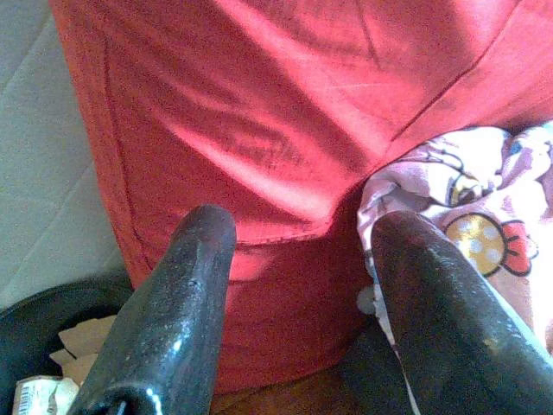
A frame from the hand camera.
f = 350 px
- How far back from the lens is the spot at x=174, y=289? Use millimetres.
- About 63 mm.
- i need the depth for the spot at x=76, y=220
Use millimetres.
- About 471 mm.
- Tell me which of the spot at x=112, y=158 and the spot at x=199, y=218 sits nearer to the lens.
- The spot at x=199, y=218.
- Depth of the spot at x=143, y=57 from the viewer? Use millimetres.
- About 191 mm.
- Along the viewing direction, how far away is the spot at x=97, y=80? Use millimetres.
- About 214 mm.
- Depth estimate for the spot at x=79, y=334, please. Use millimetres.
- About 556 mm.
